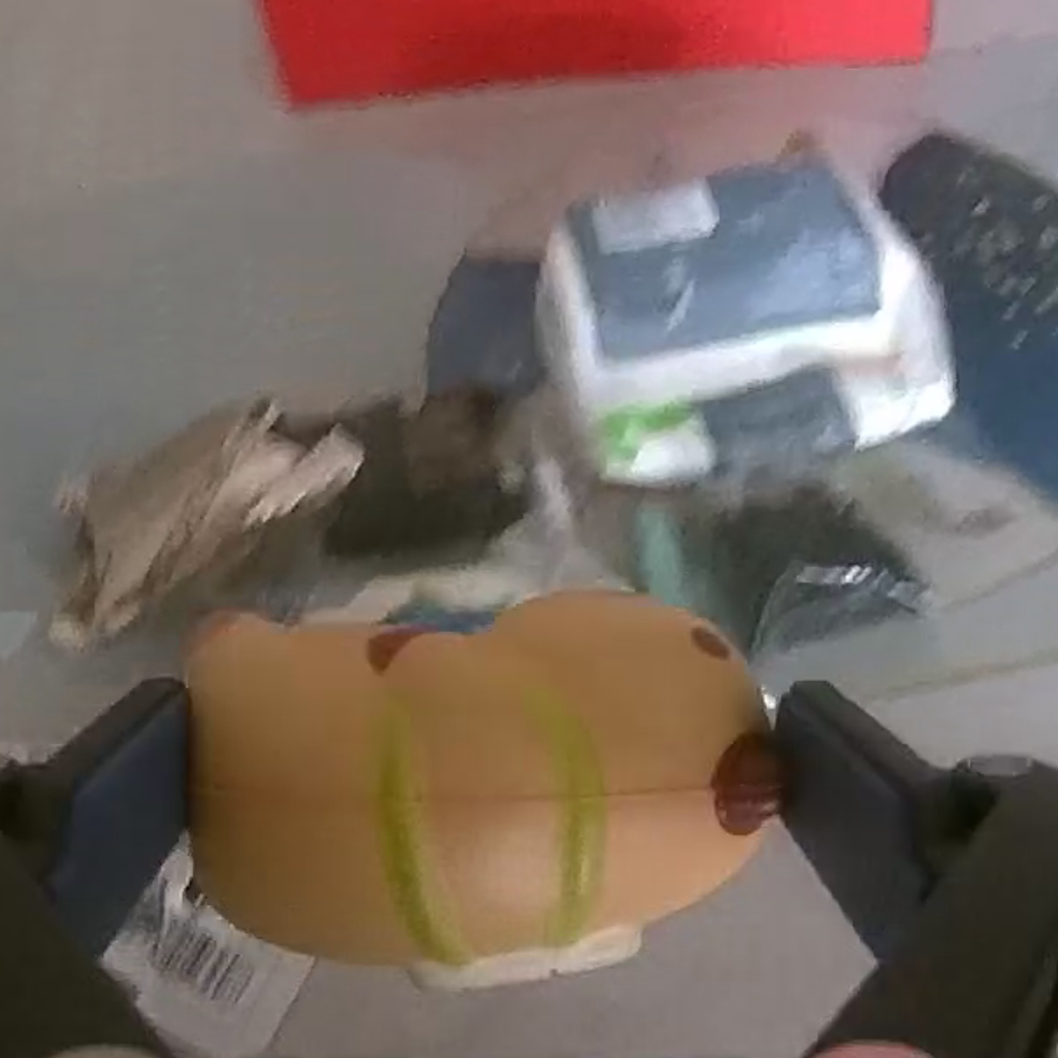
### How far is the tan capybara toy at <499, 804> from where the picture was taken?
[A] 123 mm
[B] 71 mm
A

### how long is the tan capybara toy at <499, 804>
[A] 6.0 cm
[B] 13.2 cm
A

